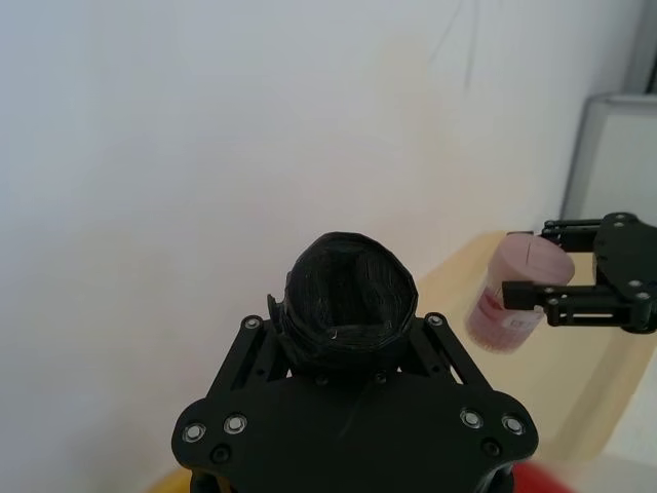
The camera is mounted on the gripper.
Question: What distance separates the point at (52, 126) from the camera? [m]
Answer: roughly 0.21 m

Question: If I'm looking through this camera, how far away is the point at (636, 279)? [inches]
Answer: roughly 9 in

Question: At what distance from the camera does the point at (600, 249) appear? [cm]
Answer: roughly 25 cm

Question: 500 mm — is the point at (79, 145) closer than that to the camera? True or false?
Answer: true

